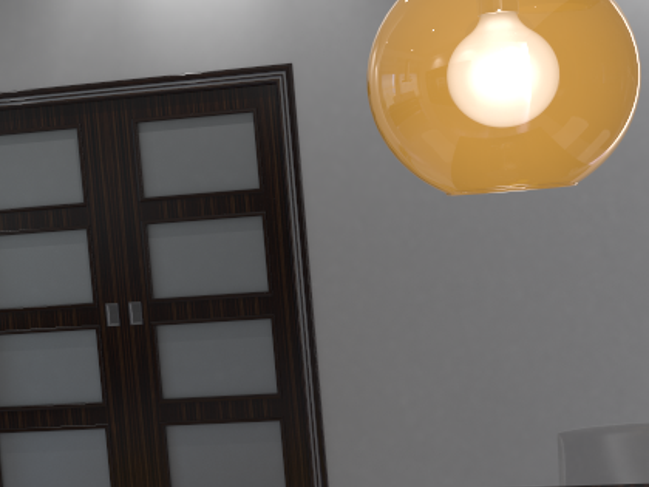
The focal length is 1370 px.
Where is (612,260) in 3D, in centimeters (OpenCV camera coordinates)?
(119, 7, 557)

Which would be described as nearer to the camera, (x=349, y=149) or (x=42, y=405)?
(x=349, y=149)

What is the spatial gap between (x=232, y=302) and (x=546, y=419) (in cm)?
146

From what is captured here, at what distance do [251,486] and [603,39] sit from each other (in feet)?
15.4

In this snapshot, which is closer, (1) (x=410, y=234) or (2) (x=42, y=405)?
(1) (x=410, y=234)

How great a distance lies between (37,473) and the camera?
6374 millimetres

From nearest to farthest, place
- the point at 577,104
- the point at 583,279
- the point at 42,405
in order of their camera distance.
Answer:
the point at 577,104
the point at 583,279
the point at 42,405

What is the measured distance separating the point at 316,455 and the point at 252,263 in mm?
877

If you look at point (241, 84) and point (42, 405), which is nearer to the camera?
point (241, 84)

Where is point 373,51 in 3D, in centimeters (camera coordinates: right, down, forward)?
(6, -25, 175)

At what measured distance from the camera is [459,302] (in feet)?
18.9

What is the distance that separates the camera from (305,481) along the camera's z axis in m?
6.01

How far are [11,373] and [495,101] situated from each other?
16.7ft

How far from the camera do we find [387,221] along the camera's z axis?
19.1ft

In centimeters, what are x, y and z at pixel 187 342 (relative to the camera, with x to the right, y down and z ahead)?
(-60, 44, 613)

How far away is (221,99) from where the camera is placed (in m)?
5.99

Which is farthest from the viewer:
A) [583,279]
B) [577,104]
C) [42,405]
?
[42,405]

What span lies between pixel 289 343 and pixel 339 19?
4.63 feet

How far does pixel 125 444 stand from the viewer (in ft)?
20.4

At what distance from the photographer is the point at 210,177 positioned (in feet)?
19.9

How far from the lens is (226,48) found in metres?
5.95

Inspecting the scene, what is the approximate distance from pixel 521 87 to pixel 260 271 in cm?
445

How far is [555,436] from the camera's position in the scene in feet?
18.6
